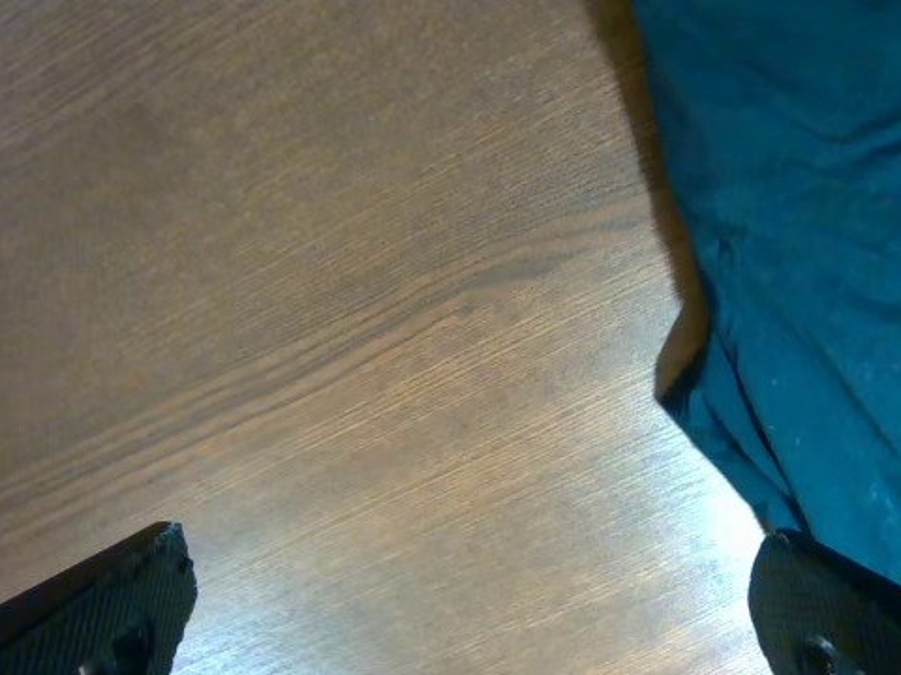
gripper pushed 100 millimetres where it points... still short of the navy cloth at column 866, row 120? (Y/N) Y.
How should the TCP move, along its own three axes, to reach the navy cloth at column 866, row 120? Right 171 millimetres / up 47 millimetres / forward 209 millimetres.
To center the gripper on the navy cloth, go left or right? Right.
